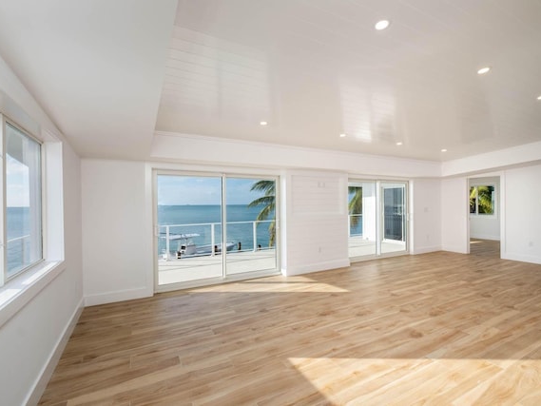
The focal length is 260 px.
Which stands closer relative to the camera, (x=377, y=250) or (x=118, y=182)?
(x=118, y=182)

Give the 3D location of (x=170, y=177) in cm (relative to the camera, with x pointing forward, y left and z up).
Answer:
(446, 165, 43)

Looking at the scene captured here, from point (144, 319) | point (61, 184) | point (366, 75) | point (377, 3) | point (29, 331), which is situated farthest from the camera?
point (144, 319)

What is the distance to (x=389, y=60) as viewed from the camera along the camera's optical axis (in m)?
2.09

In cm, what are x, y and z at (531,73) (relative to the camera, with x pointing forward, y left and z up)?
(232, -237, 118)

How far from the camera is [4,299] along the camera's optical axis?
5.33 feet

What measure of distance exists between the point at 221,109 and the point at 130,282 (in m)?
2.90

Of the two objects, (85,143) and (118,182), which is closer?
(85,143)

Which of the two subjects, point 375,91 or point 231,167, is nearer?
point 375,91

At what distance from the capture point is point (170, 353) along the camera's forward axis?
8.23ft

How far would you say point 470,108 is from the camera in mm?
3139

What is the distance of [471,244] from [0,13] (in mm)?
10634

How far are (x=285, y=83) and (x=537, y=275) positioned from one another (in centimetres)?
588

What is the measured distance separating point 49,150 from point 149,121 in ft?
3.89

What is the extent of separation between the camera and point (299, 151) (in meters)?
4.95

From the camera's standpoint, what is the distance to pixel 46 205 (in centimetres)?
272

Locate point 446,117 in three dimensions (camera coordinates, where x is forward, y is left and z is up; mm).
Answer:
(3420, -2339, 1136)

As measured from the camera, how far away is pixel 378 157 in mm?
5869

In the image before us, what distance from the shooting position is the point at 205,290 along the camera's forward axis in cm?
434

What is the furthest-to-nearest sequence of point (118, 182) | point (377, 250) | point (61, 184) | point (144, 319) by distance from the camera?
point (377, 250) > point (118, 182) > point (144, 319) > point (61, 184)

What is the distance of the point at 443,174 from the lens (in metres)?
6.62

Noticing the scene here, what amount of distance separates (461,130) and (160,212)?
16.3ft

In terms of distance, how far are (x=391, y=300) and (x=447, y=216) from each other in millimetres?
5027
